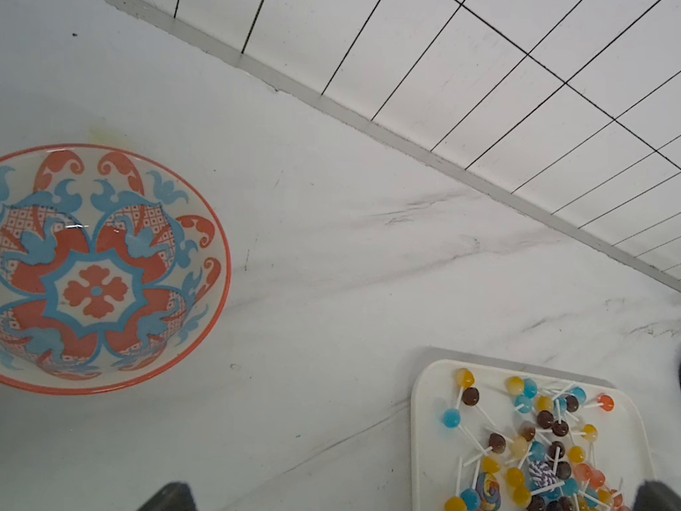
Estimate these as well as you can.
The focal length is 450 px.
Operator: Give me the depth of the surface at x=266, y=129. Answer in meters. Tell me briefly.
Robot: In camera coordinates, the surface at x=266, y=129 has a depth of 0.38 m.
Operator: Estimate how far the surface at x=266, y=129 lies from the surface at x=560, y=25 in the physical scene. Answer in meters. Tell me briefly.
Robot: The surface at x=560, y=25 and the surface at x=266, y=129 sit about 0.26 m from each other.
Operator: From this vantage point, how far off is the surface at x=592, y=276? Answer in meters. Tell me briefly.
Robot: From the lens, the surface at x=592, y=276 is about 0.53 m away.
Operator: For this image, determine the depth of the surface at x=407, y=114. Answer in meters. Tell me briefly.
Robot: The surface at x=407, y=114 sits 0.45 m from the camera.
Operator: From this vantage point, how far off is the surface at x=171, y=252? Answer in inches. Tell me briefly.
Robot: Looking through the camera, the surface at x=171, y=252 is about 11 in away.
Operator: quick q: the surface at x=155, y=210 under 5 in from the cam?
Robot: no
